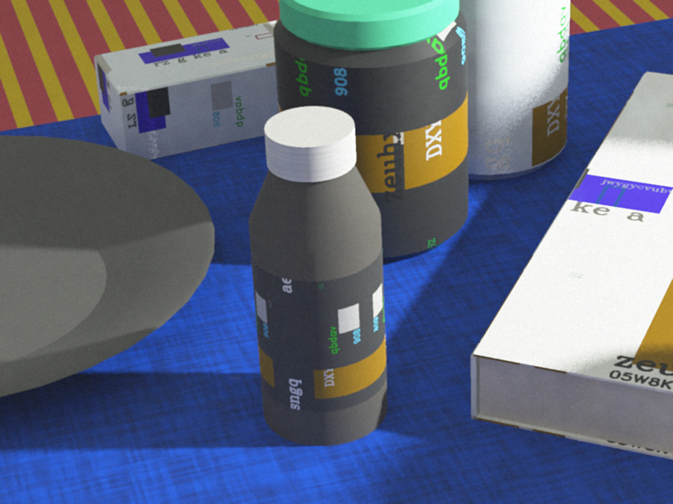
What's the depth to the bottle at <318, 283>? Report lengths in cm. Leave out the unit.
62.2

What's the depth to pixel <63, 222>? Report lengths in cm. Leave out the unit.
79.4

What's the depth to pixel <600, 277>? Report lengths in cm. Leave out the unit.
69.2

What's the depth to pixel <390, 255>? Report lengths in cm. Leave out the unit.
75.4

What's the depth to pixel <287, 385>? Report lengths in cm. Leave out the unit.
64.7

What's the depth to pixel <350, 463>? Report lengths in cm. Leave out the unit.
64.7

